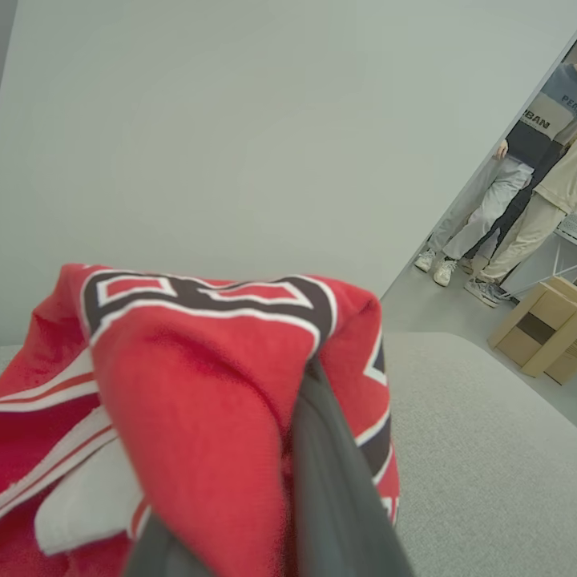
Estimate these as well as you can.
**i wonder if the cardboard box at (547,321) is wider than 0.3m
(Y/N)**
Y.

